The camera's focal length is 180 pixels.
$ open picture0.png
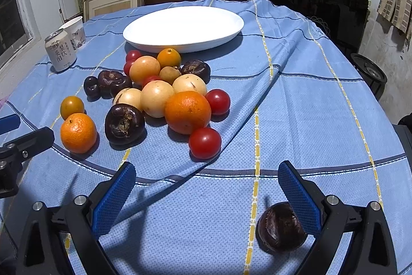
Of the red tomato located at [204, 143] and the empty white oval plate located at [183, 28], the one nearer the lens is the red tomato.
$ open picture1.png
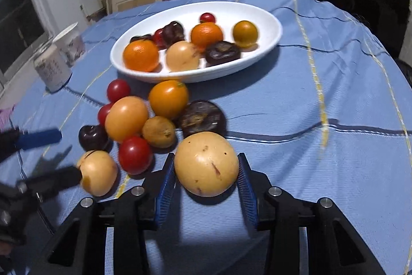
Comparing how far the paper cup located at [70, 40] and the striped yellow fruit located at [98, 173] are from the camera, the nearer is the striped yellow fruit.
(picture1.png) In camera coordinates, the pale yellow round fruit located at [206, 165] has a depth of 0.10 m.
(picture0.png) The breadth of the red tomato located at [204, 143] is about 0.03 m.
